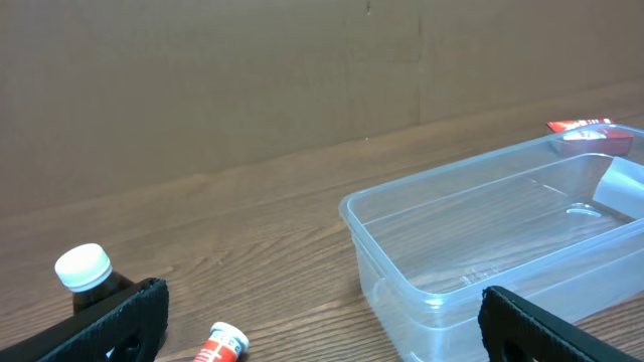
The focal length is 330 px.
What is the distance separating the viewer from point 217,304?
32.4cm

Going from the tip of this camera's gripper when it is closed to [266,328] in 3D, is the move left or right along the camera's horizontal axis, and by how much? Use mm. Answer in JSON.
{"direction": "left", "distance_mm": 51}

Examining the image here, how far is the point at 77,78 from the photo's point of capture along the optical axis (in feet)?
1.57

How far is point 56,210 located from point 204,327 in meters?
0.42

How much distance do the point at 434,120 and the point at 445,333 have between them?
54.4cm

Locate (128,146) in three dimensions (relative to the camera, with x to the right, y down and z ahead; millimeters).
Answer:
(-325, -60, 538)

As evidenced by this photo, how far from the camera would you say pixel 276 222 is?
0.43 m

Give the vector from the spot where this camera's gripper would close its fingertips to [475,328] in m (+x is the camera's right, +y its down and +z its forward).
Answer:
(0.098, 0.060, 0.113)

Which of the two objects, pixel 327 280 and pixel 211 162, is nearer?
pixel 327 280

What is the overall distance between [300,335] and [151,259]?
8.95 inches

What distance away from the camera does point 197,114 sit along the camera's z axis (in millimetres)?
546

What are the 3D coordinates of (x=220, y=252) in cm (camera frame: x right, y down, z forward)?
(-12.4, 8.5, 39.3)

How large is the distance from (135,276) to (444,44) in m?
0.62

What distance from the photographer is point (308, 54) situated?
0.55m

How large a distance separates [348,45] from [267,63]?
14.4cm

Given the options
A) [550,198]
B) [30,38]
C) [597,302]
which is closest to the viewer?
[597,302]

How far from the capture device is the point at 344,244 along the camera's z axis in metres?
0.38

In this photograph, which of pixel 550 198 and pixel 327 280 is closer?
pixel 327 280

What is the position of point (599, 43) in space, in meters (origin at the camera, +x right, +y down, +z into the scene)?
(0.595, -0.301, 0.700)

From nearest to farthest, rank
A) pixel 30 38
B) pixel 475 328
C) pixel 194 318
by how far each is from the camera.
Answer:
pixel 475 328 → pixel 194 318 → pixel 30 38

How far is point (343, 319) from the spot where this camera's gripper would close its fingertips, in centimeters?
21.5

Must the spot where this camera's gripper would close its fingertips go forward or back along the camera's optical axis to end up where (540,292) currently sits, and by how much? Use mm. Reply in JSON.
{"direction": "forward", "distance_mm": 121}

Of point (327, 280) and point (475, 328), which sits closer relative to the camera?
point (475, 328)

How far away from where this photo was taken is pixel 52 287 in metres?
0.38

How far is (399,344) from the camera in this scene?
253 millimetres

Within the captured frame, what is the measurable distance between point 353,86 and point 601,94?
21.93 inches

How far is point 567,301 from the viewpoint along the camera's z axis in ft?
0.79
